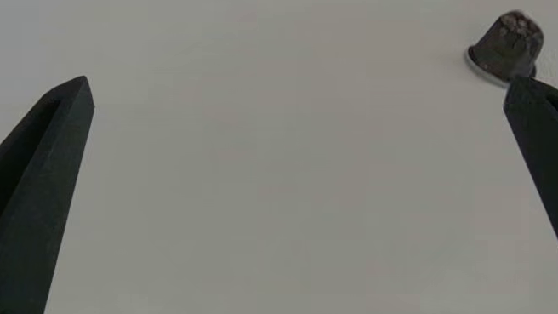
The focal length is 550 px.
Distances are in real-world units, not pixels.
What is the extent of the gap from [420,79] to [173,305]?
163mm

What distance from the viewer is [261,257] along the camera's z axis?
7.79 inches

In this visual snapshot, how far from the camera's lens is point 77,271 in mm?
187

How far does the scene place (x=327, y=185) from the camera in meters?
0.22

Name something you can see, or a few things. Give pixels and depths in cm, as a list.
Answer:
- coffee capsule (509, 48): 26.6 cm

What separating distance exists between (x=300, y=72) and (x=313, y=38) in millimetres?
29

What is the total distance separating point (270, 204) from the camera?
0.21 meters

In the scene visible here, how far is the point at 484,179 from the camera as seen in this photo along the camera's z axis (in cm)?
23.3

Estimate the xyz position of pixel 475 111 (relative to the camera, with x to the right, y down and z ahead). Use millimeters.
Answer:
(93, -22, 260)

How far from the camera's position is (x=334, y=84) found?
0.864ft

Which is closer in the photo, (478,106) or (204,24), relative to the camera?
(478,106)

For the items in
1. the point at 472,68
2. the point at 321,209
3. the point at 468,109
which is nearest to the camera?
the point at 321,209

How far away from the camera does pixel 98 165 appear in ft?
0.71

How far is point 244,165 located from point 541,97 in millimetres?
136

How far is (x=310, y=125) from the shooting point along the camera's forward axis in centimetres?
24.4

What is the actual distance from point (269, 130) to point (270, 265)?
2.59 inches

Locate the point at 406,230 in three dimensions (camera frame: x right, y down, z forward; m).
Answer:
(0.048, 0.027, 0.212)

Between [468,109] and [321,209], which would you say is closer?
[321,209]
